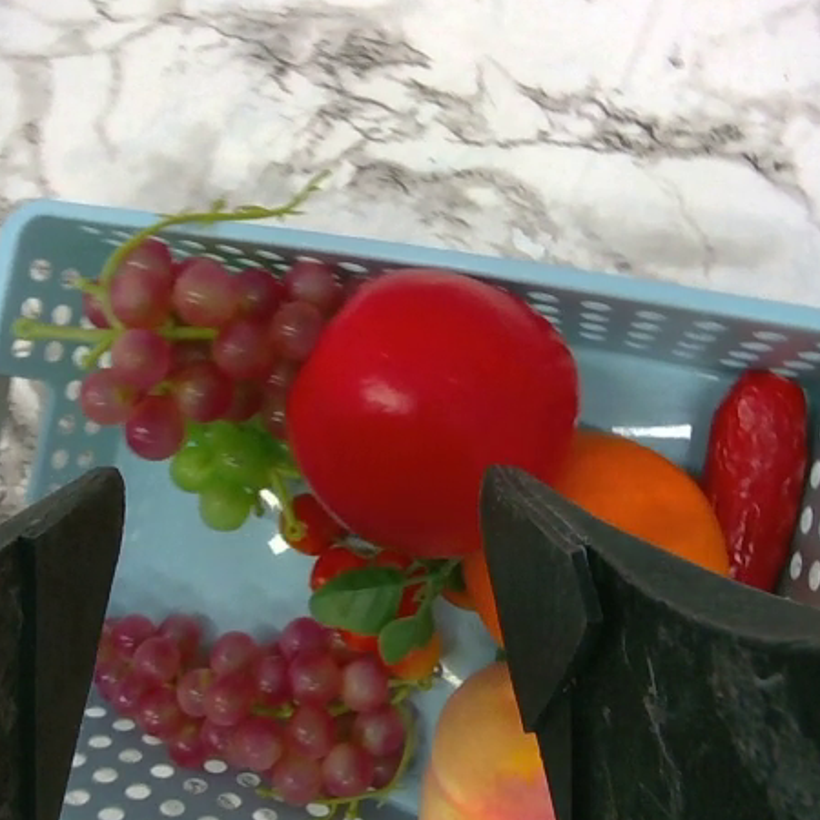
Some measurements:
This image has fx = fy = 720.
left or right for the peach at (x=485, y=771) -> The peach at (x=485, y=771)? right.
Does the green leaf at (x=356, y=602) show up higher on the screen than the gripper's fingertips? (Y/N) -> N.
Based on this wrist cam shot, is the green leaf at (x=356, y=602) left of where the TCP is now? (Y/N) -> N
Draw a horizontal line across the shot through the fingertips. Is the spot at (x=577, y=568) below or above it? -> In the shot, the spot at (x=577, y=568) is below the fingertips.
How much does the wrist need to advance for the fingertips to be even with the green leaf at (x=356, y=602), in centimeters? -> Around 1.2 centimeters to go.
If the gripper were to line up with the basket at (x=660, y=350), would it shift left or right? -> For the basket at (x=660, y=350), it's right.
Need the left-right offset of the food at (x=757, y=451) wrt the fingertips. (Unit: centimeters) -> I'd say 14.1 centimeters to the right.
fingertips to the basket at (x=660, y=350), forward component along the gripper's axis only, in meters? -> About 0.080 meters along the axis.
